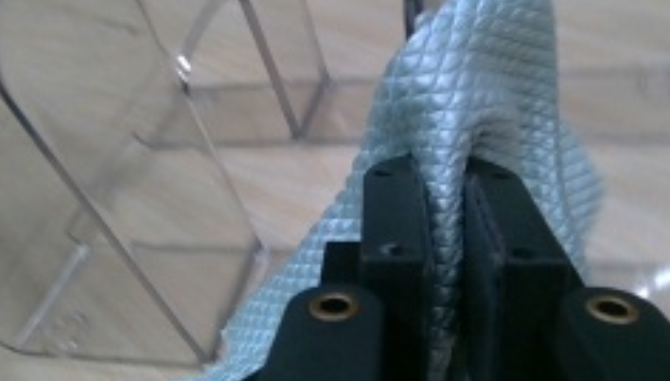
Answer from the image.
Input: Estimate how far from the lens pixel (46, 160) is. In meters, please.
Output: about 0.298 meters
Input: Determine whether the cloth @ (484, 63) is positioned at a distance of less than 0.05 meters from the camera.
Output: nope
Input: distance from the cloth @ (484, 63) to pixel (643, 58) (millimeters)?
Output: about 186 millimeters
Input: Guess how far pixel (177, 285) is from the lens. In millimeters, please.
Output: about 224 millimeters
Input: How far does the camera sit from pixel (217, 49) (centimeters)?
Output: about 33.0 centimeters
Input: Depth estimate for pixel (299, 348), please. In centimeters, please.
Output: about 6.2 centimeters
